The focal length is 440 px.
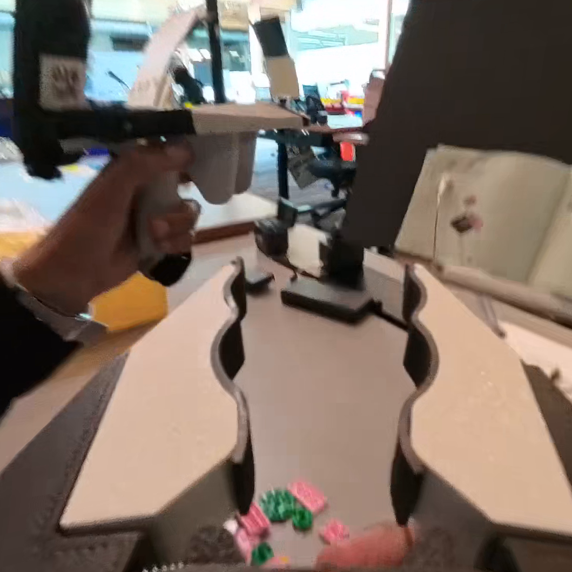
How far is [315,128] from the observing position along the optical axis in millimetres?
2549

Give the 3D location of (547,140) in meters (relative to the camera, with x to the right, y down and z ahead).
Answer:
(0.224, -0.122, 0.352)

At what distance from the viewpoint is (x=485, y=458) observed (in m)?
0.07

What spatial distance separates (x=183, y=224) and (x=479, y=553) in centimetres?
28.8

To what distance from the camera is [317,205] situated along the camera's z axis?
11.730 feet

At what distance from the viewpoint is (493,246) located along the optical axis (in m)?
0.37

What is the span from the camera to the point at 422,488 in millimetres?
68

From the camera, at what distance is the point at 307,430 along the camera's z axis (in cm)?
40.7

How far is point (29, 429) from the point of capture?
436 mm

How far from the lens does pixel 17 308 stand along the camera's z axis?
11.72 inches

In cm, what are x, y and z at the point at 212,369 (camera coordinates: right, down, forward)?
(-1.4, 1.7, 9.0)

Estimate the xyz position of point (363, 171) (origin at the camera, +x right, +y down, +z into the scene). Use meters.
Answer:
(0.091, -0.128, 0.488)

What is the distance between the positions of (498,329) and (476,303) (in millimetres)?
135

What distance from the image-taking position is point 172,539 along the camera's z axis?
0.07m

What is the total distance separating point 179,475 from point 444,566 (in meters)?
0.04
